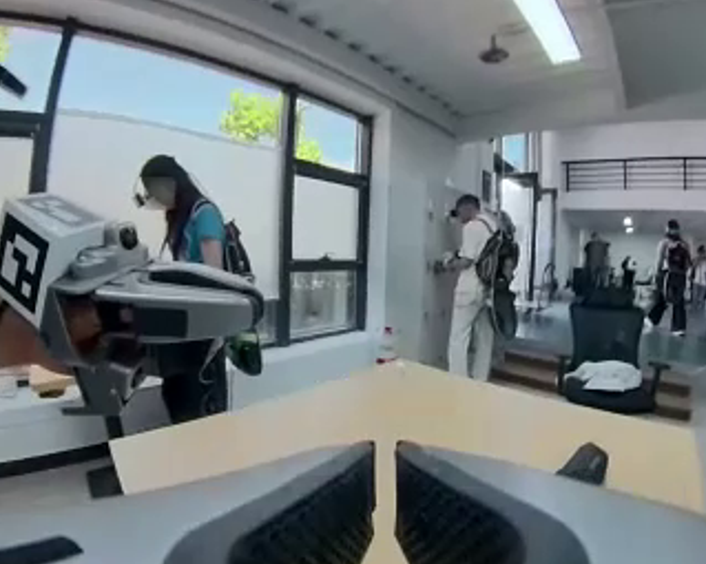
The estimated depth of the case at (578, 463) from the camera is 47 centimeters.
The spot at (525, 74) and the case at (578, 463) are 304 centimeters apart.
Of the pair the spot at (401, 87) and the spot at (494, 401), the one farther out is the spot at (401, 87).
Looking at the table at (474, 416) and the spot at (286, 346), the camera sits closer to the table at (474, 416).
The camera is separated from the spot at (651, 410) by 133 centimeters.
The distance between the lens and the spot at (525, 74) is 238 centimeters.
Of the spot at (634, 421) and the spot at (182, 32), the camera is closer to the spot at (634, 421).
